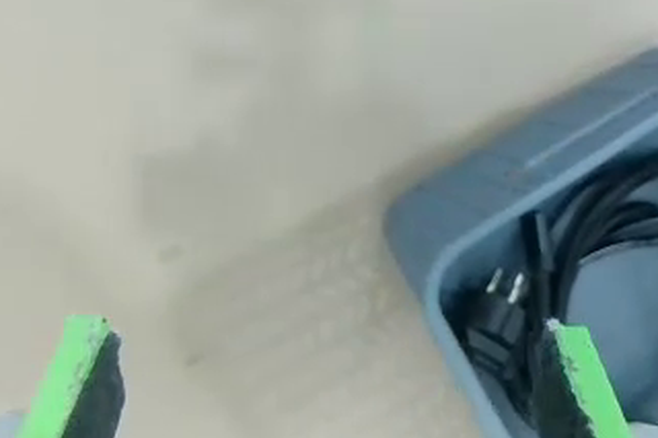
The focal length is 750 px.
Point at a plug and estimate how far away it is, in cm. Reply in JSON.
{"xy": [496, 317], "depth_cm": 36.6}
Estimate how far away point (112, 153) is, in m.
0.352
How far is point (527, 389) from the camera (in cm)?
38.4
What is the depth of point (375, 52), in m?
0.376
